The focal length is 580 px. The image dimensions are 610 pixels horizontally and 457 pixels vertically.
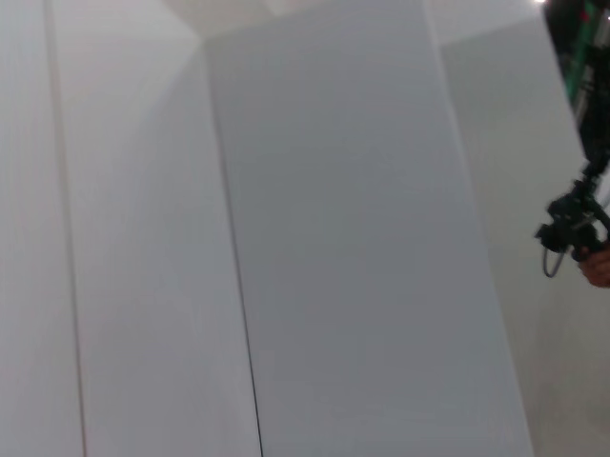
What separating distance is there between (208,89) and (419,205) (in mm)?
409

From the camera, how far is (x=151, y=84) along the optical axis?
31.86 inches

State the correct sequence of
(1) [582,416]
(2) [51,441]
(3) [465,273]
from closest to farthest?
(2) [51,441]
(3) [465,273]
(1) [582,416]

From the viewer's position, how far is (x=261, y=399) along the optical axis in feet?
2.920

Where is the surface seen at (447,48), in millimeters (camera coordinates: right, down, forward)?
(505, -623, 1984)

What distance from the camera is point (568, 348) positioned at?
1726 mm

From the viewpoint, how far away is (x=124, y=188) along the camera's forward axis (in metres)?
0.689

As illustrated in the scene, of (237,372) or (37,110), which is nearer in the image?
(37,110)

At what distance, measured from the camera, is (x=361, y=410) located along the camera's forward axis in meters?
0.848

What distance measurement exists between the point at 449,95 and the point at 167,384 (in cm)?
59.7

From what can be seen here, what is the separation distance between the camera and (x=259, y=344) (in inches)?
35.76

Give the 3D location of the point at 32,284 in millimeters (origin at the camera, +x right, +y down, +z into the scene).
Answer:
(-235, 47, 519)

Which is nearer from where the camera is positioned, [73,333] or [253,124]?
[73,333]

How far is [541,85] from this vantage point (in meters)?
1.873

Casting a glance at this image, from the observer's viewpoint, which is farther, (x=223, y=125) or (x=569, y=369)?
(x=569, y=369)

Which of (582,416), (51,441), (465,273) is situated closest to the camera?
(51,441)

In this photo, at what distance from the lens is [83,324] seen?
0.568 metres

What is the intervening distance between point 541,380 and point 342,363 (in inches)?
43.20

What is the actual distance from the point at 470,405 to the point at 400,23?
0.601m

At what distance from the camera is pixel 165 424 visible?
660 mm

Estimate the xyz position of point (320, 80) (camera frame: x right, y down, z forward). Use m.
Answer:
(0.037, -0.252, 0.969)

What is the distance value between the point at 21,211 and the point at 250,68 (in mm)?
576

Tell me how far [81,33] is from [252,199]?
375 millimetres
